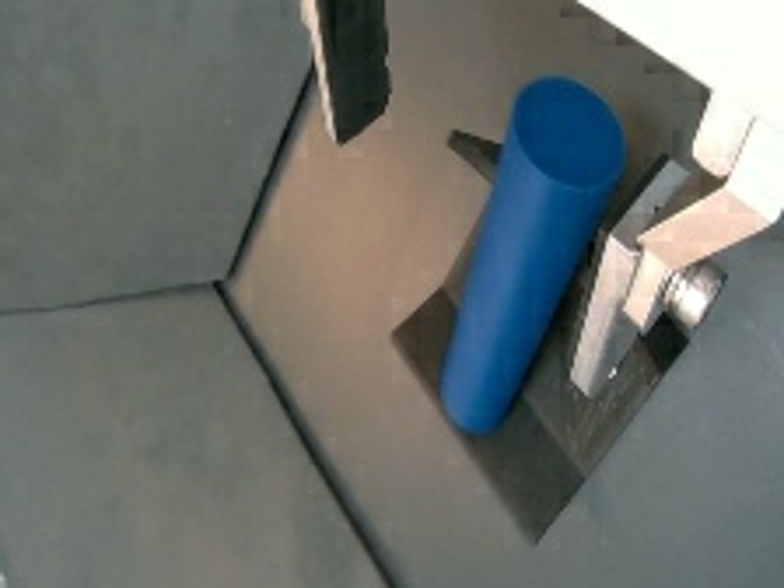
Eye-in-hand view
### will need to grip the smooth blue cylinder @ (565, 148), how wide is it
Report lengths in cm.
About 3.8 cm, judging by the image.

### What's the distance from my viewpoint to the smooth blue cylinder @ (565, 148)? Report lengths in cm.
I'd estimate 18.0 cm.

